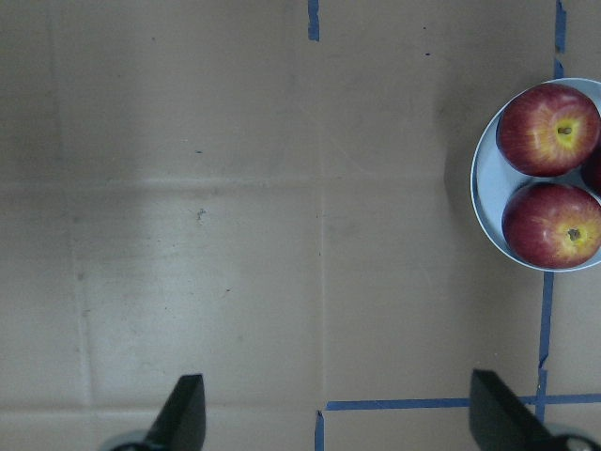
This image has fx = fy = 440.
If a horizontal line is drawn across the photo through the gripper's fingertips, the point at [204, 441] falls below it.
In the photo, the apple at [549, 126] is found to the right of the gripper.
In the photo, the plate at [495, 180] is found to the right of the gripper.
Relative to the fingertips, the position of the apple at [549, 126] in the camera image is higher.
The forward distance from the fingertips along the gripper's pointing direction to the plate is 10.9 inches.
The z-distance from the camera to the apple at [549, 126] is 14.1 inches.
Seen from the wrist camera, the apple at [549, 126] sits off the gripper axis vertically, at 4.6 inches up.
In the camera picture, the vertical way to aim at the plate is up.
